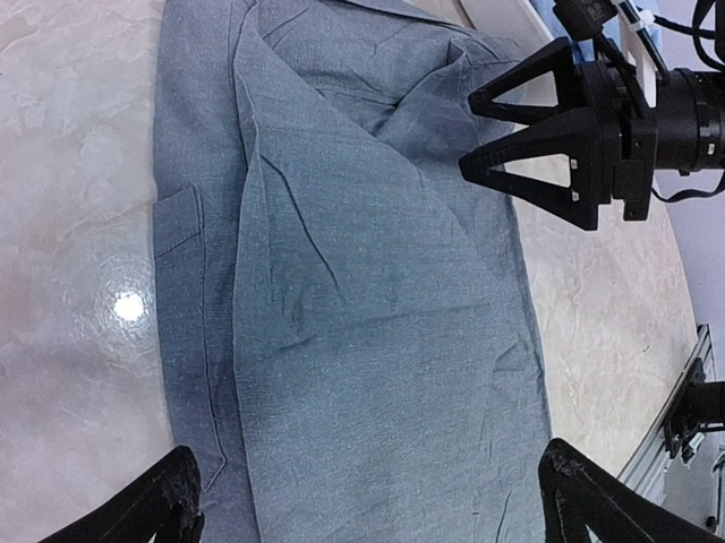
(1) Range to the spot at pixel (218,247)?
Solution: ~0.190 m.
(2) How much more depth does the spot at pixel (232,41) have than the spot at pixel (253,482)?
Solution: ~0.033 m.
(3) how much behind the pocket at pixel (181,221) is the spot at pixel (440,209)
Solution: ~0.056 m.
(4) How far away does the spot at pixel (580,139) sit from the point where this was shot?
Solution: ~0.152 m.
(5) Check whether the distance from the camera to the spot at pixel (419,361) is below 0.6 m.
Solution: Yes.
